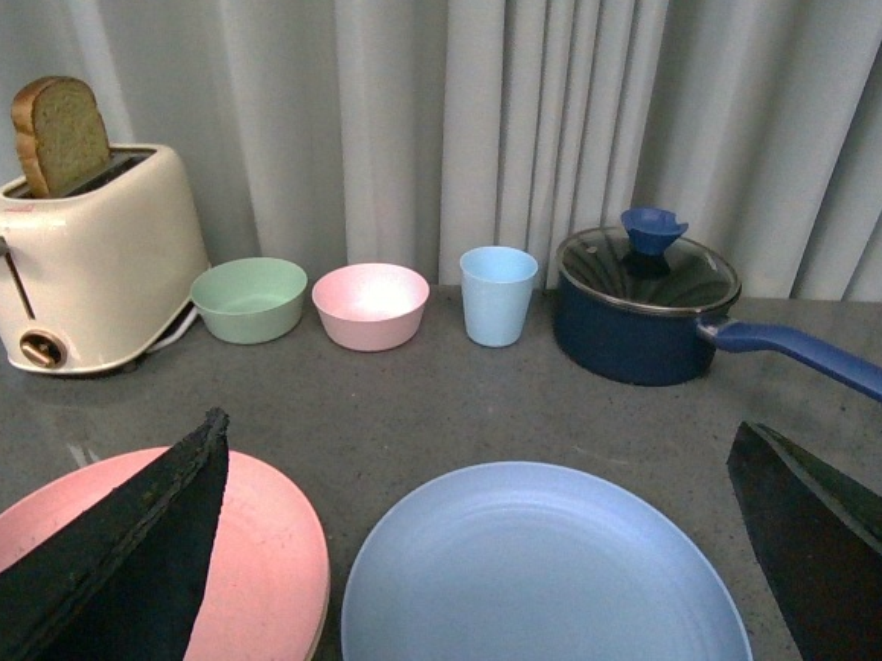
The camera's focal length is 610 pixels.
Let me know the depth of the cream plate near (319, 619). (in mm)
333

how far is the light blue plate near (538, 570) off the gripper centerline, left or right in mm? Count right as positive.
64

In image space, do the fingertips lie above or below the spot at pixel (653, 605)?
above

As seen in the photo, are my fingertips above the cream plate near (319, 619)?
yes

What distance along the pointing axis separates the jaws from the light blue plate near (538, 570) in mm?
174

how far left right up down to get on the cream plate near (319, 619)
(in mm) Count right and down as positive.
(-67, 248)

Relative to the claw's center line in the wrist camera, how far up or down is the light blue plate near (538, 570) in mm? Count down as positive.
273

